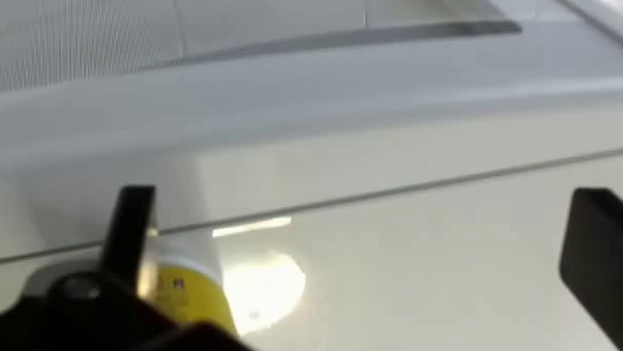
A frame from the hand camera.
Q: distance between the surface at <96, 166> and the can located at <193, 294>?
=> It's about 58 mm.
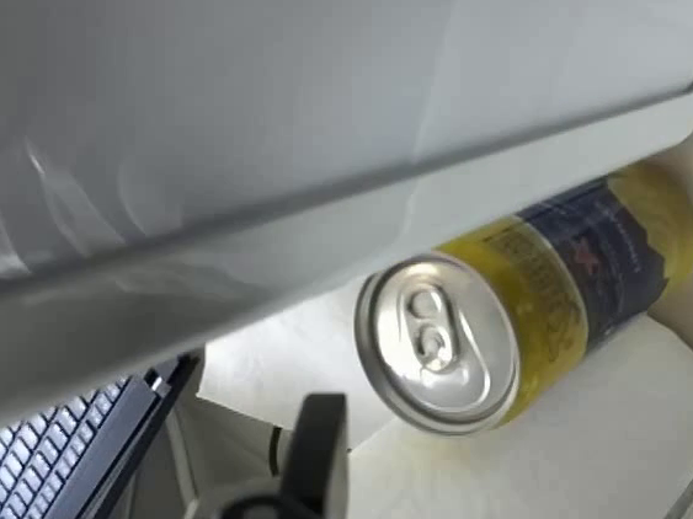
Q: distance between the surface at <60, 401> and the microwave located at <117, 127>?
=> It's about 38 mm.
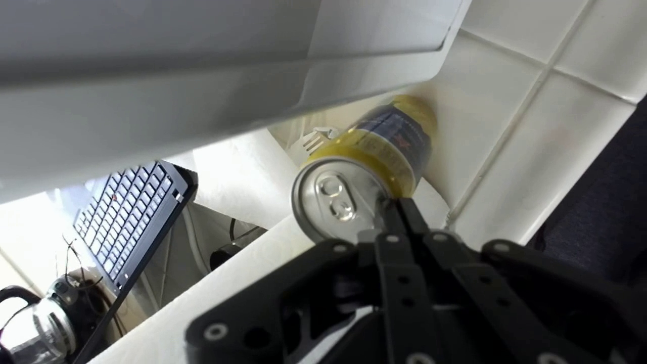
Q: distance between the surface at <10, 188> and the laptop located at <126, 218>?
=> It's about 541 mm.
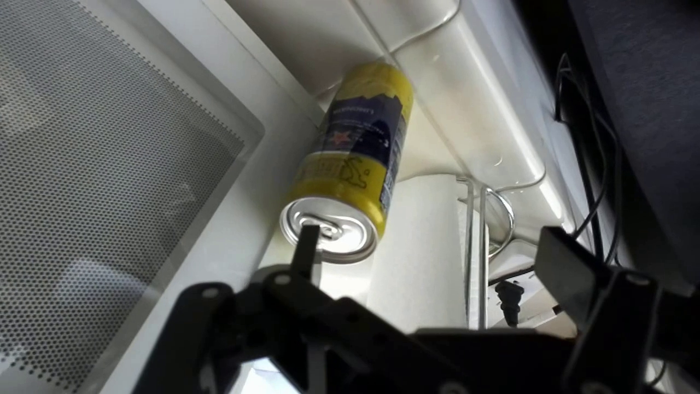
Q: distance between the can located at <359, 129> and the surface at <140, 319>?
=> It's about 141 mm.
